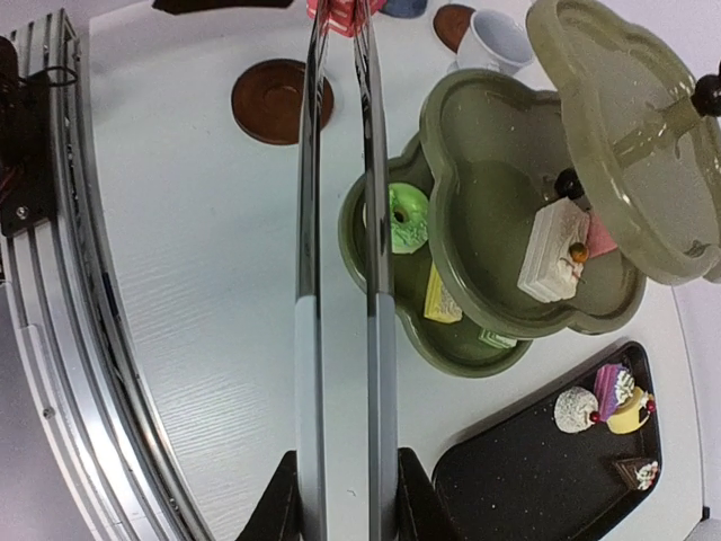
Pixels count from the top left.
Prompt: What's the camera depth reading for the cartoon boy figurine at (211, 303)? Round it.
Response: cartoon boy figurine not found

Prompt: The spot at pixel (195, 390) or the spot at pixel (313, 526): which one is nearer the camera?
Response: the spot at pixel (313, 526)

Prompt: Is a white cake visible?
Response: yes

Prompt: I want to know how far the spot at pixel (593, 38) is from the spot at pixel (81, 77). Round it.
Response: 0.51 meters

Prompt: What's the range from the camera to the black tray? Round it.
Response: 0.37 meters

